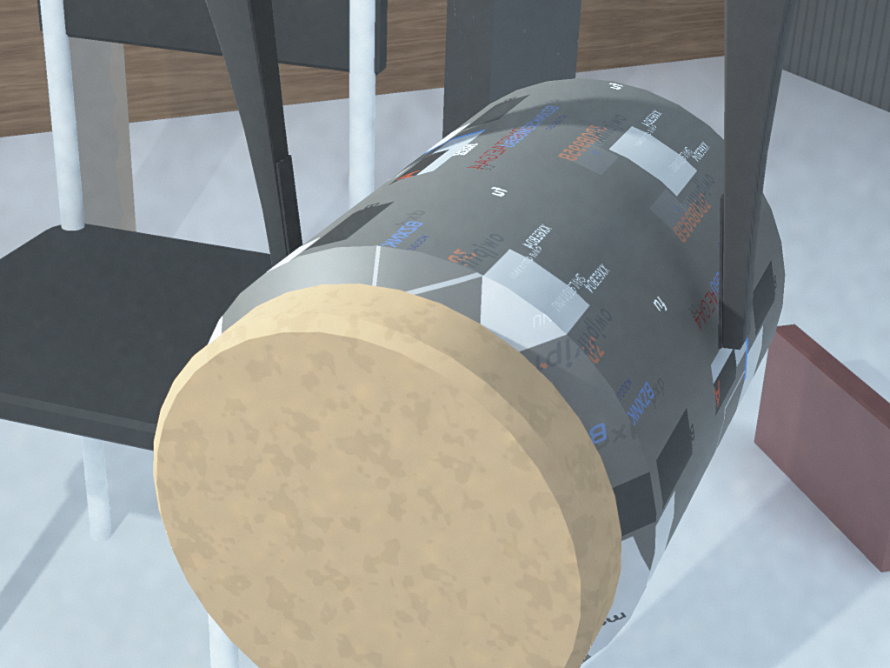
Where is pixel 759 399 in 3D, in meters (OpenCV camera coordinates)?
(0.529, 0.110, 2.342)

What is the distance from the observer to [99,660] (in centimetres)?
169.0

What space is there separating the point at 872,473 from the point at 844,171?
1.66 metres

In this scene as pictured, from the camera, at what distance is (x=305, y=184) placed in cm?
318.8

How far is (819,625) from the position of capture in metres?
1.80

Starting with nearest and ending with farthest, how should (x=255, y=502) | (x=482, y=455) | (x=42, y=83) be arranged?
(x=482, y=455)
(x=255, y=502)
(x=42, y=83)

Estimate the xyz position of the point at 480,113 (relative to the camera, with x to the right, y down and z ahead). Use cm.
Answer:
(0.7, -4.6, 29.2)

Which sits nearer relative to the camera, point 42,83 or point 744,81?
point 744,81

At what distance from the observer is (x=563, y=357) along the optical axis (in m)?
0.21

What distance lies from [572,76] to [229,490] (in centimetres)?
85.1

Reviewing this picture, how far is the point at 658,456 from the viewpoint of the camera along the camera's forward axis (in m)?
0.21

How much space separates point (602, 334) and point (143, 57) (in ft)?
11.29

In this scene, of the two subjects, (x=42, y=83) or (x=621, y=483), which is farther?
(x=42, y=83)

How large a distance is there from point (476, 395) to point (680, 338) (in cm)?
5.2

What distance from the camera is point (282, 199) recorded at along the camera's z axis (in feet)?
0.87

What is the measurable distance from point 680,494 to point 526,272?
0.153 ft

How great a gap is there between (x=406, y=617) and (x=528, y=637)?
0.067 feet

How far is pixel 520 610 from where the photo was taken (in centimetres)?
20.7

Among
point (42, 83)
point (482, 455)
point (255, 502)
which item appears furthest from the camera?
point (42, 83)

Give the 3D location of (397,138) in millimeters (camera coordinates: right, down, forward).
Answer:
(-119, -492, 3507)

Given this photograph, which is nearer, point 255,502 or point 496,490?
point 496,490

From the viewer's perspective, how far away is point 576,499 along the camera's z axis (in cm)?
19.6

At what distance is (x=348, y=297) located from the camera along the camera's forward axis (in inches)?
8.09
